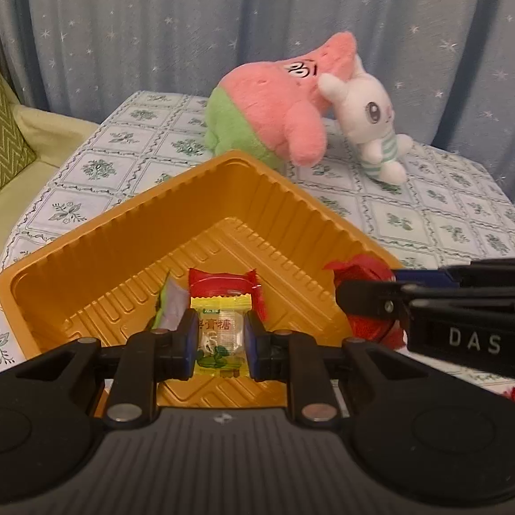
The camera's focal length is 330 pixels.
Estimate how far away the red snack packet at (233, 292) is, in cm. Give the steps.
Actual span ≈ 6.2 cm
Endpoints: (188, 291), (261, 293)
Span in pixels = √((261 - 188)² + (293 - 291)²) = 73 px
Distance from the camera = focal length · actual span / span in pixels = 330 · 6.2 / 73 = 28.0 cm
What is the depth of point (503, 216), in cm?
44.4
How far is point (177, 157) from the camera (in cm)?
44.9
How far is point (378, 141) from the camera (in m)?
0.413
